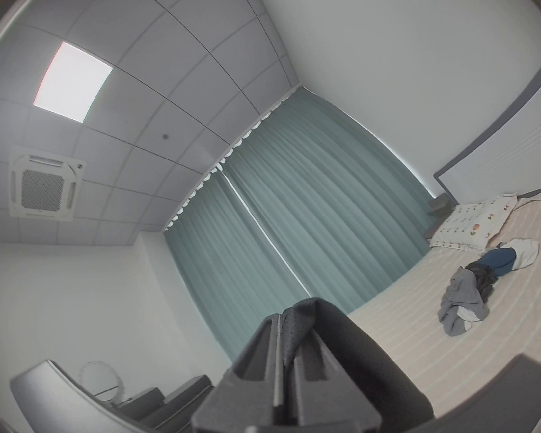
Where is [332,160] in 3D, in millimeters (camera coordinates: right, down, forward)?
(688, -633, 1801)

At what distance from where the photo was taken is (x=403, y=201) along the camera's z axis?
1.448 meters

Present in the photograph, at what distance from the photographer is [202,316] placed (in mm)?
2267

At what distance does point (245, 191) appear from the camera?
86.95 inches

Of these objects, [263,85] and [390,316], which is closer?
[390,316]

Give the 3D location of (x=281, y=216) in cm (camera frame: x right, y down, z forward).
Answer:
(12.9, -0.6, 196.0)

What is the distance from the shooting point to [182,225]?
103.59 inches

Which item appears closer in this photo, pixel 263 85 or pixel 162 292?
pixel 263 85

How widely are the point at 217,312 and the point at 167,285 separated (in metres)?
0.855

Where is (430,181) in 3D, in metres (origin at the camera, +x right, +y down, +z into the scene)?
(1.527, -0.367, 1.223)

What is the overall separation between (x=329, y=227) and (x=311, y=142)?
103.3cm

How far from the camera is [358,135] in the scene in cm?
170.9

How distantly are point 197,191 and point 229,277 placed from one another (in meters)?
1.399

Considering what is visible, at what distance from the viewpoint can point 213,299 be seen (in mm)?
2215

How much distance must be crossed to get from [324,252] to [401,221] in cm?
87.1

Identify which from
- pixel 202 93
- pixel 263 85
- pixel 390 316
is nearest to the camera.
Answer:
pixel 390 316

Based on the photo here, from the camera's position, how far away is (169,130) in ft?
5.350

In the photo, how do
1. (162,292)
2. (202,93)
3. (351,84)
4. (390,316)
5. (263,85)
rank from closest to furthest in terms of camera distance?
(390,316), (351,84), (202,93), (263,85), (162,292)

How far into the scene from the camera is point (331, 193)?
5.782 feet

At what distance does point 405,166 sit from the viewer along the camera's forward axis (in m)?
1.454

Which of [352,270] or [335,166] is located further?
[335,166]

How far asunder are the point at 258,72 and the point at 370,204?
195.0 cm

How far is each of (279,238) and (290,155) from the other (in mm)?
1004
